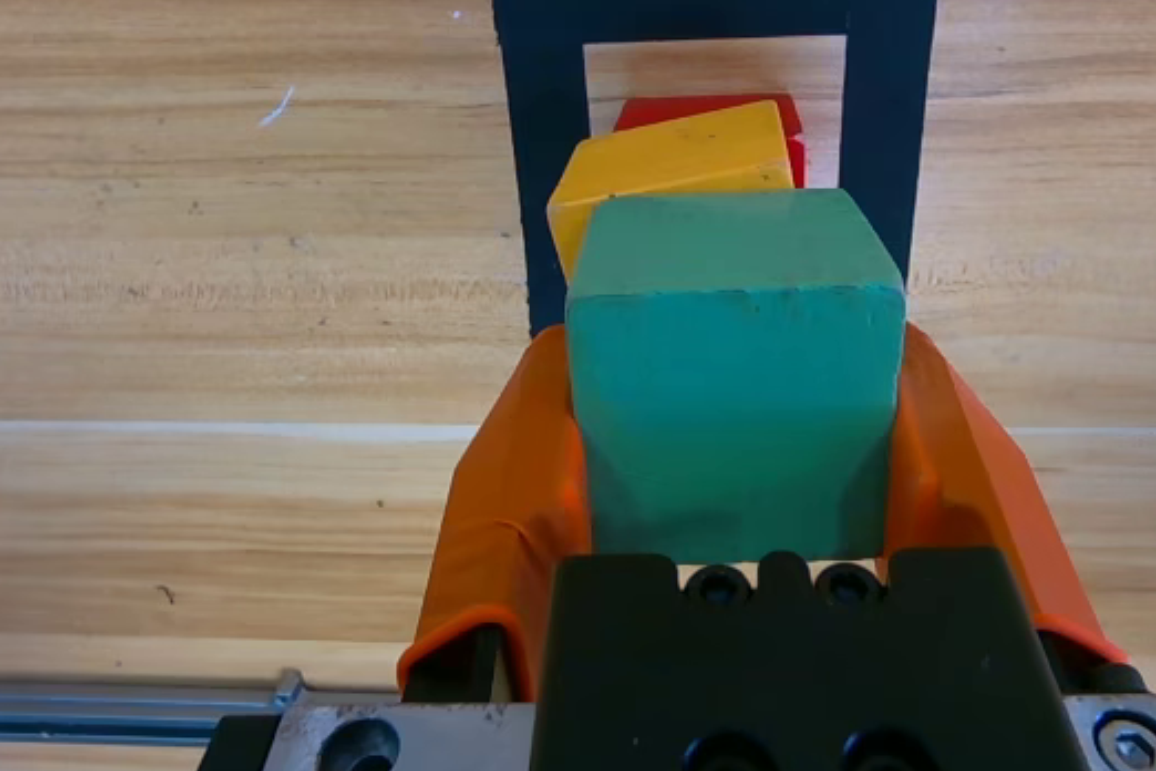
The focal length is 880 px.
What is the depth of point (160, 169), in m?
0.23
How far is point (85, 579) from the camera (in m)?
0.30
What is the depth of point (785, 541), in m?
0.12
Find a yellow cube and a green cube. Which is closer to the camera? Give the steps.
Yellow cube: at (661, 165), depth ≈ 16.1 cm
Green cube: at (729, 375), depth ≈ 11.0 cm
Comparison: 11.0 < 16.1
Closer to the camera: green cube
